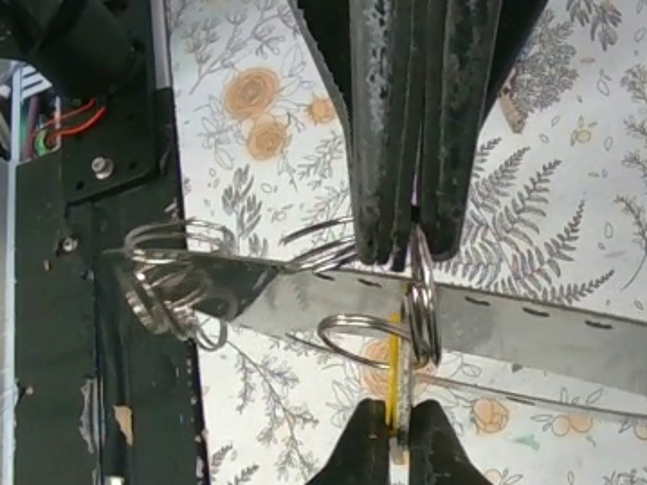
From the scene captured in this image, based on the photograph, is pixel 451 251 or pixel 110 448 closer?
pixel 451 251

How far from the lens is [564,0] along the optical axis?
1.516 feet

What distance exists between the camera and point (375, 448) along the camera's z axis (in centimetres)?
11.3

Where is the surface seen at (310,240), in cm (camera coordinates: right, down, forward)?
(-0.6, 0.0, 45.6)

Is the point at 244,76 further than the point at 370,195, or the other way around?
the point at 244,76

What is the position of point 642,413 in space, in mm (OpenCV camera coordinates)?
(149, 79, 345)

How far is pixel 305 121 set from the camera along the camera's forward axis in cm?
49.6

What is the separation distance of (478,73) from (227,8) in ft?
1.60

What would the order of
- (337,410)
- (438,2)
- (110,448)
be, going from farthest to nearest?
(110,448)
(337,410)
(438,2)

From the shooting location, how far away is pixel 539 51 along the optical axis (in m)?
0.45

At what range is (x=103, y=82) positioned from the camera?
0.55 meters

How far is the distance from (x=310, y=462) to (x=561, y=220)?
182 mm

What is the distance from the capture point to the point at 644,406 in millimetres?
347

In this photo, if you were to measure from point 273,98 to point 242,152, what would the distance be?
41 millimetres

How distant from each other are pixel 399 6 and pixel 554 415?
0.978ft

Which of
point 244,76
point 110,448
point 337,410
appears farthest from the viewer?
point 244,76

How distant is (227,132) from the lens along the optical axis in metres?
0.52

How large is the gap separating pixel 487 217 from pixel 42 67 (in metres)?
0.30

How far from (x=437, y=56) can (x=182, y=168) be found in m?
0.42

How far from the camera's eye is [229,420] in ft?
1.40

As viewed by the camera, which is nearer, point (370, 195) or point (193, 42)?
point (370, 195)

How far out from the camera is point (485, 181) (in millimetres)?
431

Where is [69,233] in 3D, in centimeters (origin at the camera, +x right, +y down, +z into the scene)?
(-16.2, -0.4, 52.6)
